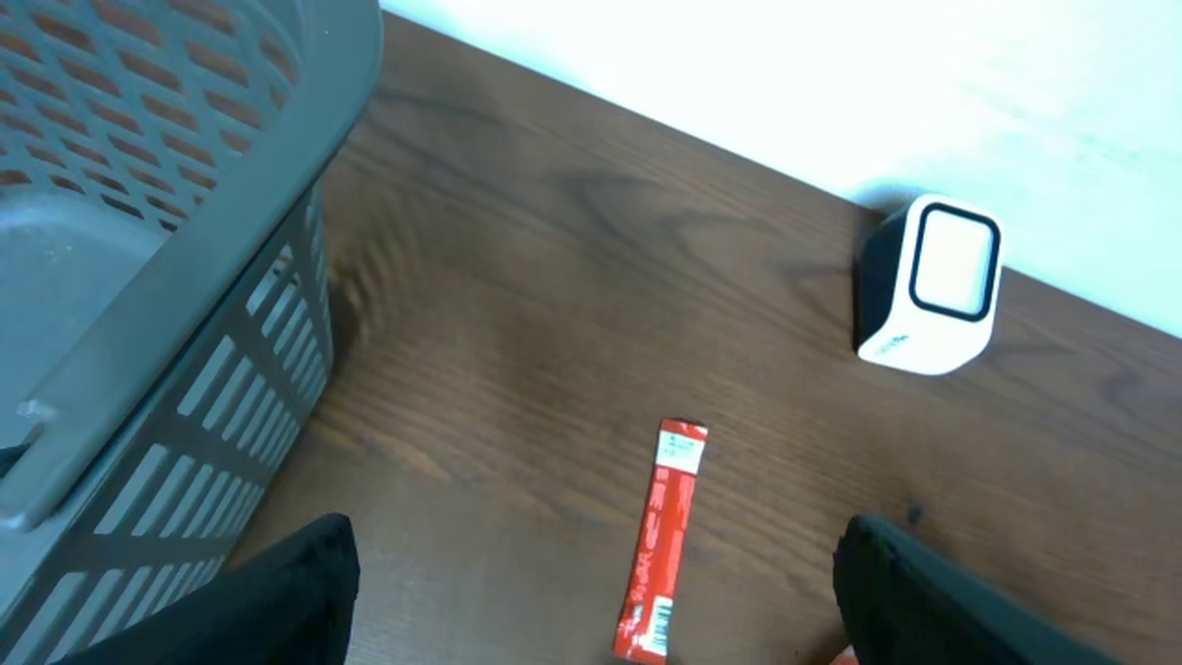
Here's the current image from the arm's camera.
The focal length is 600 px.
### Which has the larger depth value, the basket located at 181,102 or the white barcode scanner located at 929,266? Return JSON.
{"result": "white barcode scanner"}

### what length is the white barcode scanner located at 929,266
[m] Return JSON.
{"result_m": 0.141}

